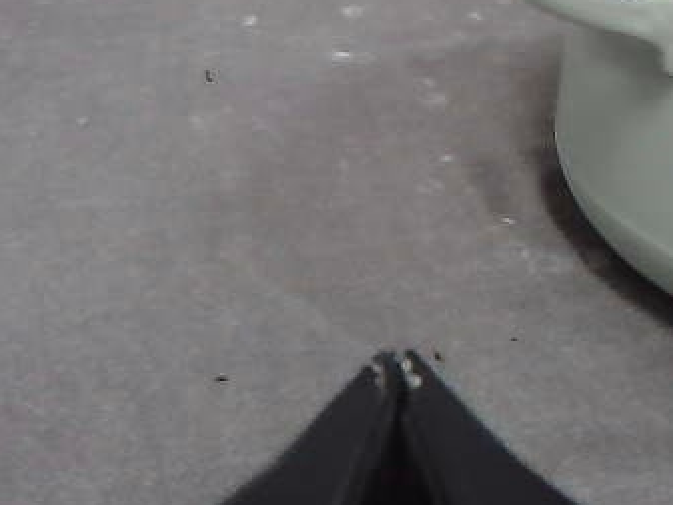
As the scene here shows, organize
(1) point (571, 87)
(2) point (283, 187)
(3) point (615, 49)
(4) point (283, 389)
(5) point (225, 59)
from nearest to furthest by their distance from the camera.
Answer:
(3) point (615, 49) → (4) point (283, 389) → (1) point (571, 87) → (2) point (283, 187) → (5) point (225, 59)

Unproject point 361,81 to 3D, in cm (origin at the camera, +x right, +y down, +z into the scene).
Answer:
(1.4, -9.4, 49.4)

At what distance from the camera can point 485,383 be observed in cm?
30.1

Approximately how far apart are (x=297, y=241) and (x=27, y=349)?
109 millimetres

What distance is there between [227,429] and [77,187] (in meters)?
0.171

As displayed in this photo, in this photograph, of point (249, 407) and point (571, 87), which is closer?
point (249, 407)

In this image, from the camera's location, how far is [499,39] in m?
0.532

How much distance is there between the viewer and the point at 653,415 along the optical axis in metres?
0.284

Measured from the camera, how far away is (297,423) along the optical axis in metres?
0.291

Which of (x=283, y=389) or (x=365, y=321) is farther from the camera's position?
(x=365, y=321)

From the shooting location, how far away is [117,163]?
0.430 meters

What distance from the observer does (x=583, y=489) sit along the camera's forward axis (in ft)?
0.866

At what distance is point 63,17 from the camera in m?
0.590

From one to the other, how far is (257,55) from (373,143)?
12.9 cm

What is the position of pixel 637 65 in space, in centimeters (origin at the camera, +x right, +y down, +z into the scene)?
(9.3, -5.8, 27.2)

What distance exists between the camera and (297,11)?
58.4cm

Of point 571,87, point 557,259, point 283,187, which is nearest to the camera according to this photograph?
point 571,87

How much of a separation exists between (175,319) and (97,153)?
137 mm

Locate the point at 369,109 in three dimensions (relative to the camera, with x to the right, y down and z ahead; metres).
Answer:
(0.017, -0.074, 0.464)

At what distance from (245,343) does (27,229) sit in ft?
0.406

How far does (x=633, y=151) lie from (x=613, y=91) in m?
0.021

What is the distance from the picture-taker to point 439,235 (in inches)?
14.58

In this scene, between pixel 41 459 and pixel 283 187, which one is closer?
pixel 41 459
